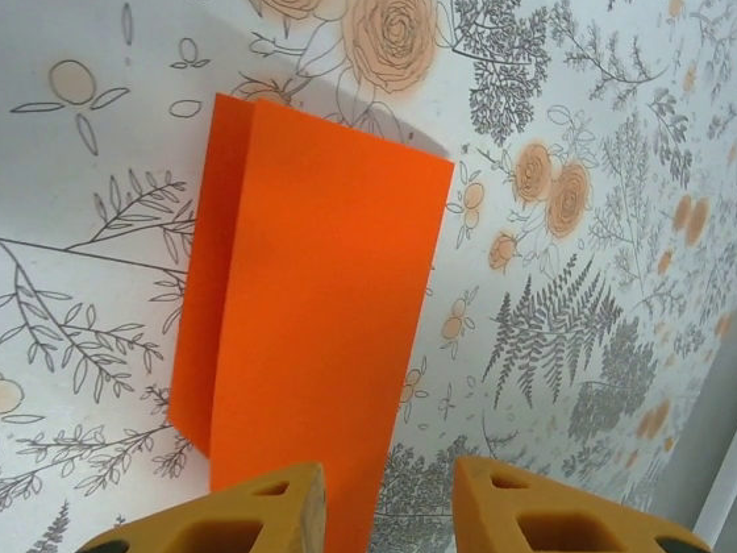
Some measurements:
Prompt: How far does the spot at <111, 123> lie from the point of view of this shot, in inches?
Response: about 4.9 in

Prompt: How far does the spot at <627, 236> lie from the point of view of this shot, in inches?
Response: about 13.2 in

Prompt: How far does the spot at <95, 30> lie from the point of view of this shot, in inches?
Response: about 4.7 in

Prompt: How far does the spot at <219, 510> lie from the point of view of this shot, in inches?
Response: about 2.8 in

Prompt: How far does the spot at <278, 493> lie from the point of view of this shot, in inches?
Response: about 3.1 in

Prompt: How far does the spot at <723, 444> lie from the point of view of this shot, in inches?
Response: about 25.3 in

